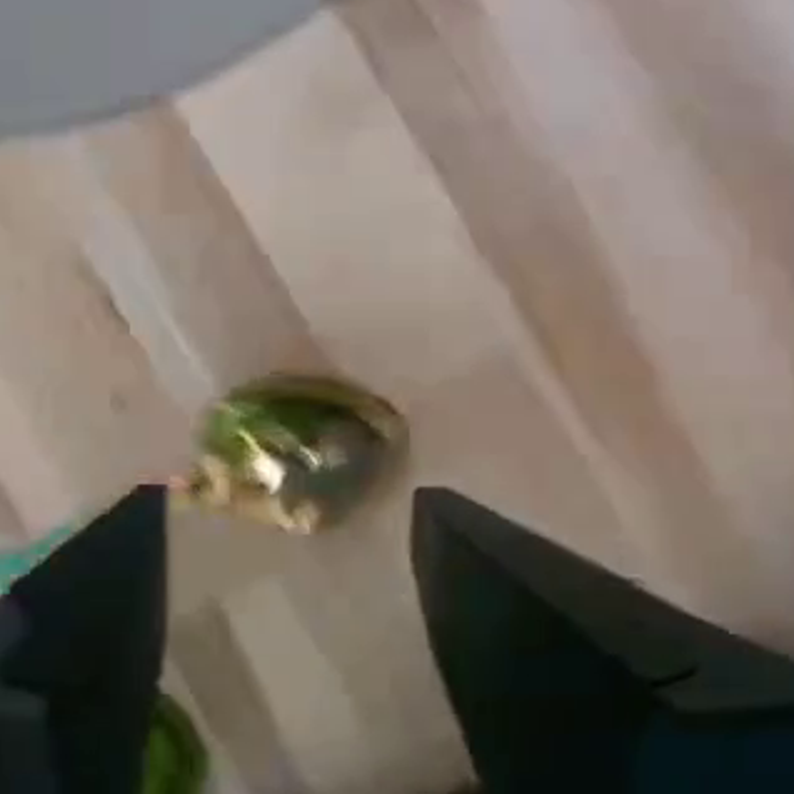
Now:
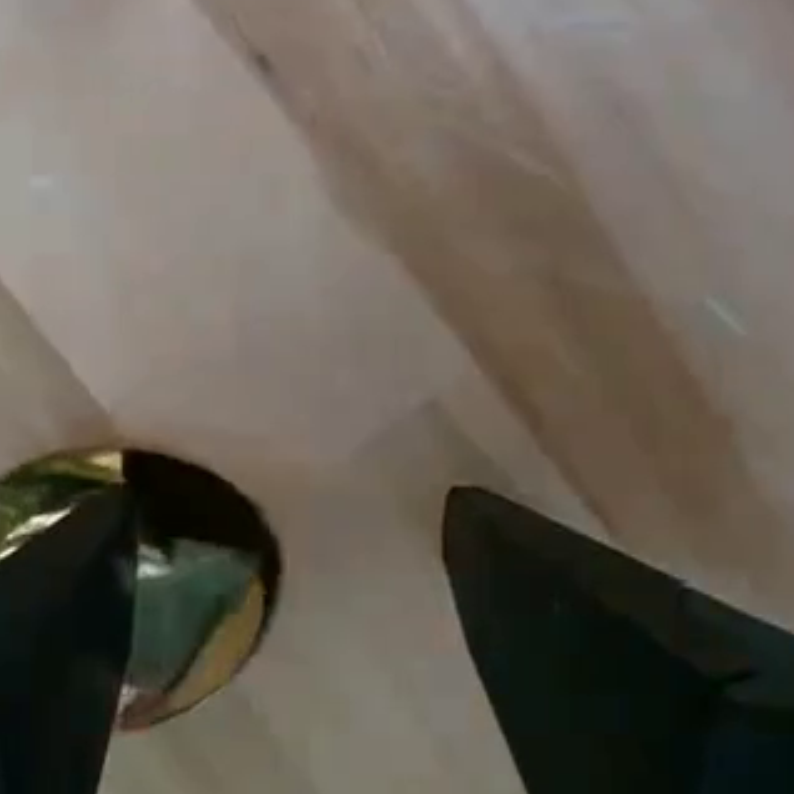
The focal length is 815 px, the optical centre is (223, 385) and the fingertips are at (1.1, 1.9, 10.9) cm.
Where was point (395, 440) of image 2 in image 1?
[481, 372]
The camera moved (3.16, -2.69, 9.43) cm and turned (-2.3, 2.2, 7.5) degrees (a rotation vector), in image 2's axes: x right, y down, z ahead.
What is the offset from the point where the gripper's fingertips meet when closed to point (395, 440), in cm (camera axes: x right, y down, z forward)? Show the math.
In image 1: (481, 372)
Lens distortion: small
With the camera's turn undone = (481, 372) rotated by (2.3, -2.2, -7.5) degrees = (442, 308)
Disparity in y = 308 - 440 = -132 px
Pixels from centre = 308 - 385 = -77 px
Depth = (focal length * move down - pixels from centre * move ahead) / disparity = (815 * (-2.69) - (-77) * 9.43) / (-132) = (-2192.35 - (-726.11)) / (-132) = -1466.24 / (-132) = 11.1 cm
Right of the camera = (x - centre x) * depth / focal length = (395 - 223) * 11.1 / 815 = 2.3 cm
Down from the camera = (y - centre y) * depth / focal length = (440 - 385) * 11.1 / 815 = 0.7 cm
Offset = (right, down, depth) - fingertips = (2.3, 0.7, 11.1) - (1.1, 1.9, 10.9) = (1.2, -1.2, 0.2) cm
If I closed now, would that point be between the fingertips? maybe
